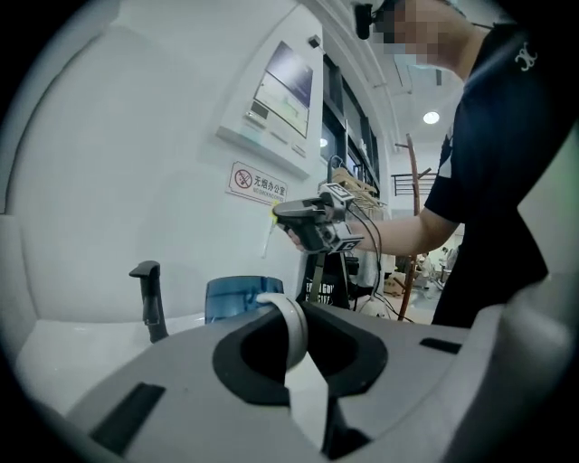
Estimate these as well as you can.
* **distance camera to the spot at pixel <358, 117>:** 2416 mm
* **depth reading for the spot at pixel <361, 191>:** 783 mm
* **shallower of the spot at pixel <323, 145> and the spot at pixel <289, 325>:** the spot at pixel <289, 325>
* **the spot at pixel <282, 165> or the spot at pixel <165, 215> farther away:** the spot at pixel <282, 165>
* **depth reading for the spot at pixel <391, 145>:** 3093 mm
